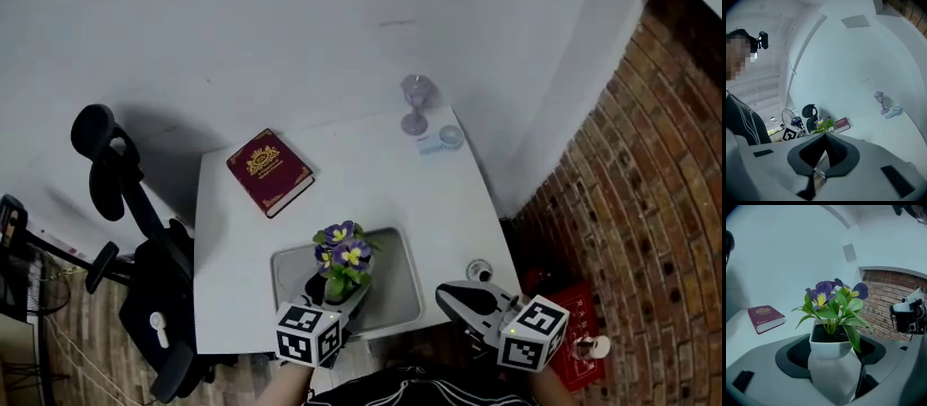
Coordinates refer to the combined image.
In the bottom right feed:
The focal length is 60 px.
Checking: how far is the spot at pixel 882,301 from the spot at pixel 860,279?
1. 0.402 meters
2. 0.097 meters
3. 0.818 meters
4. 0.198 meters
1

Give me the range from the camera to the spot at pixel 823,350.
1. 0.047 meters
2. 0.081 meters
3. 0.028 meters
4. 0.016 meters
2

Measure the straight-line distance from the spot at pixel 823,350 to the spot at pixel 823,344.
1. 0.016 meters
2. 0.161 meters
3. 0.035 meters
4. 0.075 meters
1

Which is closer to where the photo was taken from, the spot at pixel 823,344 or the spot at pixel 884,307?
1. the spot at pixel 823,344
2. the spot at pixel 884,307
1

